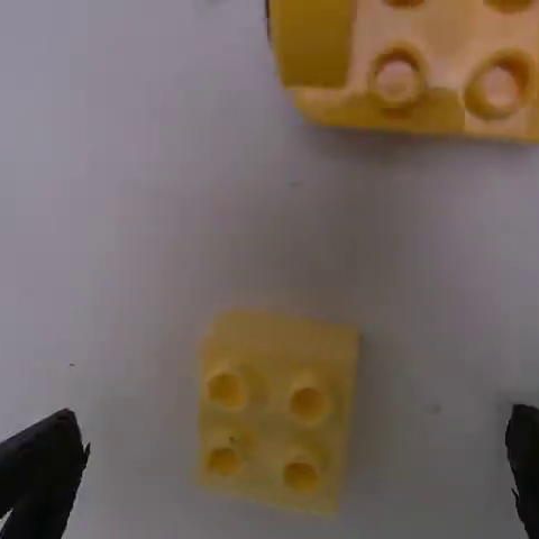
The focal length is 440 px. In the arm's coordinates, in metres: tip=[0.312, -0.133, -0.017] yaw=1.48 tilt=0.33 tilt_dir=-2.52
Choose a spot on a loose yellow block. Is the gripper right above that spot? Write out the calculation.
Loose yellow block: pixel (280, 434)
Where the gripper would land: (297, 432)
Error right in the picture ≈ -0.002 m
Error up in the picture ≈ 0.003 m
Picture right, in the arm's axes = (cos(yaw), sin(yaw)) = (cos(1.48), sin(1.48)) = (0.091, 0.996)
Picture up, in the arm's axes = (-sin(yaw), cos(yaw)) = (-0.996, 0.091)
Move = error right * picture right + error up * picture up = -0.002 * (0.091, 0.996) + 0.003 * (-0.996, 0.091) = (-0.003, -0.002) m
Target = tip + move = (0.312, -0.133) + (-0.003, -0.002) = (0.309, -0.135) m
Distance to move = sqrt((-0.003)^2 + (-0.002)^2) = 0.004 m
Lined up (within 0.02 m)? 0.004 < 0.02, so yes
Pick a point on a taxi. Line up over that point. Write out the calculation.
Taxi: pixel (444, 111)
Where the gripper would land: (297, 432)
Error right in the picture ≈ 0.026 m
Error up in the picture ≈ 0.065 m
Picture right, in the arm's axes = (cos(yaw), sin(yaw)) = (cos(1.48), sin(1.48)) = (0.091, 0.996)
Picture up, in the arm's axes = (-sin(yaw), cos(yaw)) = (-0.996, 0.091)
Move = error right * picture right + error up * picture up = 0.026 * (0.091, 0.996) + 0.065 * (-0.996, 0.091) = (-0.062, 0.032) m
Target = tip + move = (0.312, -0.133) + (-0.062, 0.032) = (0.250, -0.101) m
Distance to move = sqrt((-0.062)^2 + 0.032^2) = 0.070 m
Lined up before the move (within 0.02 m)? 0.070 >= 0.02, so no
